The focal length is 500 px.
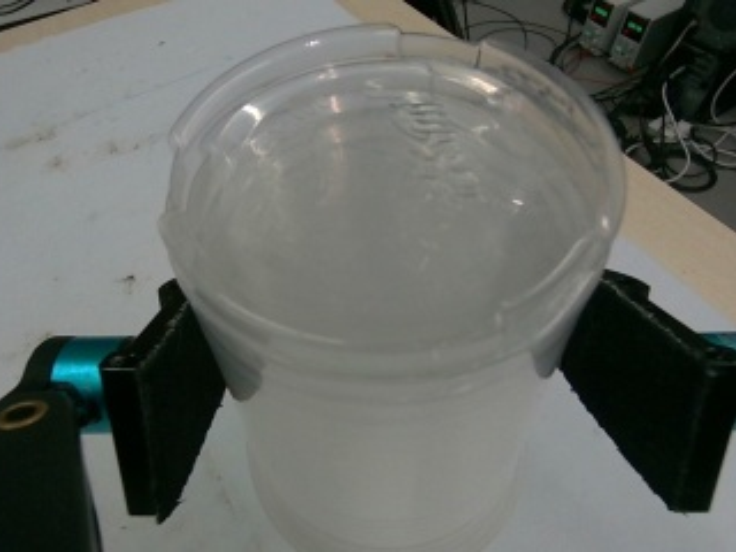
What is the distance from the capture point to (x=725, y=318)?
0.807 ft

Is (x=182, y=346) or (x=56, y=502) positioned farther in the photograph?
(x=182, y=346)

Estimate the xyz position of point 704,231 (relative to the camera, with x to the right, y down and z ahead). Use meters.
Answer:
(0.192, -0.026, 0.294)

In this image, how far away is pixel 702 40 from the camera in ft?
3.91

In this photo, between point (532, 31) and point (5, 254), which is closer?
point (5, 254)

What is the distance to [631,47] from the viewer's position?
144.6 cm

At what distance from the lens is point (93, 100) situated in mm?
366

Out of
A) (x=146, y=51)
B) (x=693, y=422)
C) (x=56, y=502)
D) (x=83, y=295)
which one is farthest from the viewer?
(x=146, y=51)

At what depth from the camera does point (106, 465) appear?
207mm

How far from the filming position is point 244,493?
20.1 centimetres

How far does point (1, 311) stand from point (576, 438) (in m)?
0.29

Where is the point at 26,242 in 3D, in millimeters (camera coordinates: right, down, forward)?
(-203, -20, 284)

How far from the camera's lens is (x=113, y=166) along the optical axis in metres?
0.32

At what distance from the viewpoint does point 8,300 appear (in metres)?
0.26

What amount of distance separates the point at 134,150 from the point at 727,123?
1457 mm

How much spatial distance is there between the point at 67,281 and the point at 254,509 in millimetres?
166

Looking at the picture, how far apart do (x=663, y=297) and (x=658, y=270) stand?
0.61 inches
